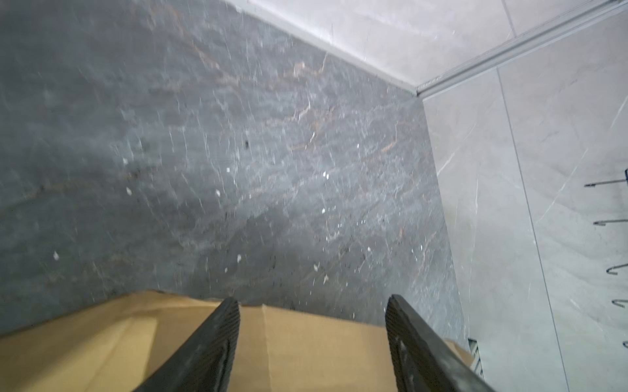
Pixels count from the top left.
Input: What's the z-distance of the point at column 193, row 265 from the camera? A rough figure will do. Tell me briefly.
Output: I'd say 21 cm.
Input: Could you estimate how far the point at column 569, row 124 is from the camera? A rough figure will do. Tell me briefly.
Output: The camera is 50 cm from the point at column 569, row 124.
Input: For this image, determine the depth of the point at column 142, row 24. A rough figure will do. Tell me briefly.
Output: About 21 cm.
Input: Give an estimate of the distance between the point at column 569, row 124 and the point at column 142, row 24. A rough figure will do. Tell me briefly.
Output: I get 80 cm.
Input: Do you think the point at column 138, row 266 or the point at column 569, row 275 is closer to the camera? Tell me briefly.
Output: The closer one is the point at column 138, row 266.
